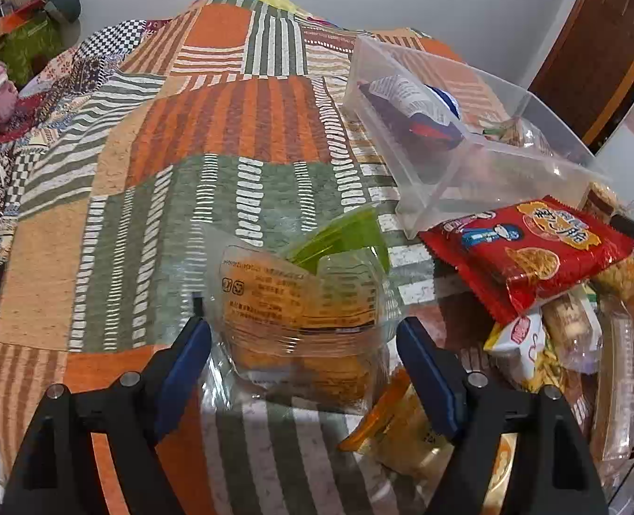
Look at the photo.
- How much distance separates the camera from the red cracker packet located at (534, 246), in cm? Roughly is fine. Just the number.
= 11
- Less than 60 cm between the lens and pixel (103, 90)? Answer yes or no.
= Yes
- Find the real distance, not the image one, between pixel (238, 86) and the red cracker packet located at (534, 246). (Unit: cm) Roughly is fine. Just the number.
= 30
